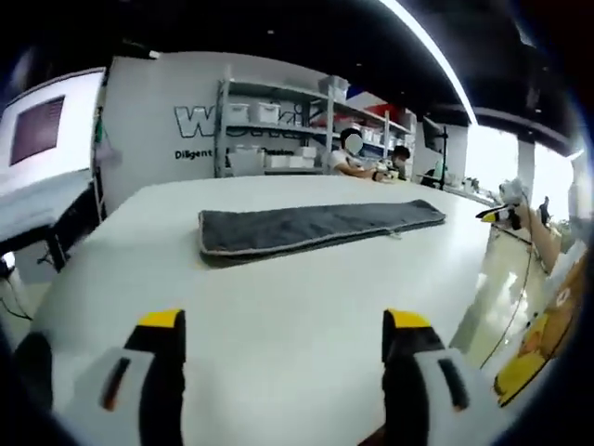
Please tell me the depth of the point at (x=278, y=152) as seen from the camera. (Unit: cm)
296 centimeters.
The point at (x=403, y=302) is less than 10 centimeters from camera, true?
No.
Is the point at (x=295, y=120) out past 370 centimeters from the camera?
No.
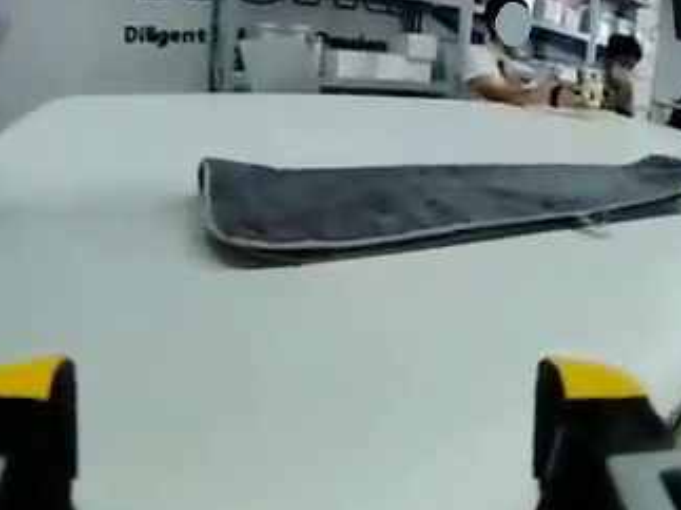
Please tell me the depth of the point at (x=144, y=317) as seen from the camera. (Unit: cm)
25 centimeters.
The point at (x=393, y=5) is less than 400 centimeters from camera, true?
Yes.
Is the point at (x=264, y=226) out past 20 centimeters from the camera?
Yes.
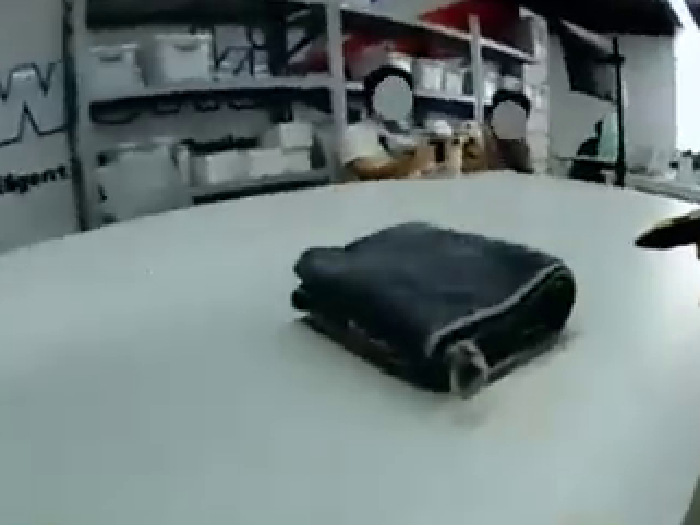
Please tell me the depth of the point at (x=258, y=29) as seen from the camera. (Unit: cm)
294 centimeters.
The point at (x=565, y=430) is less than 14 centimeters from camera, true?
No.
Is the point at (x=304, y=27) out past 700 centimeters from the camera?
No.
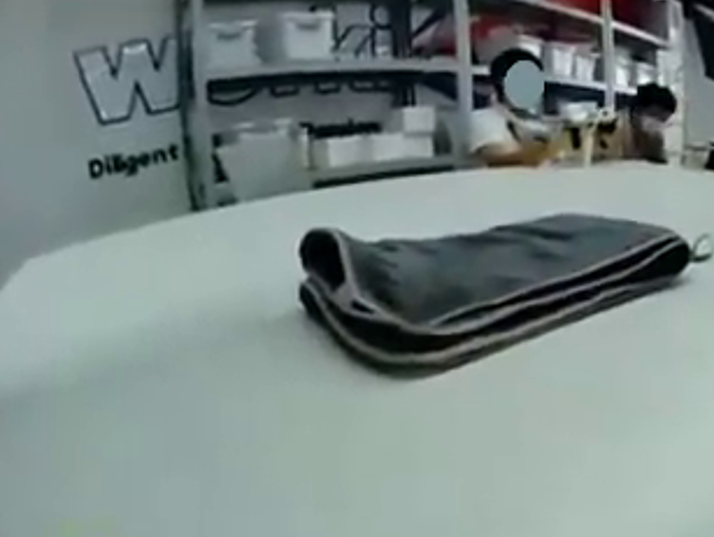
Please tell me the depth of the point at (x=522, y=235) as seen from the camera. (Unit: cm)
49 centimeters.
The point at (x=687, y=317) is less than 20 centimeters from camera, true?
No.
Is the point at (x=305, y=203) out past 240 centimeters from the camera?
No.
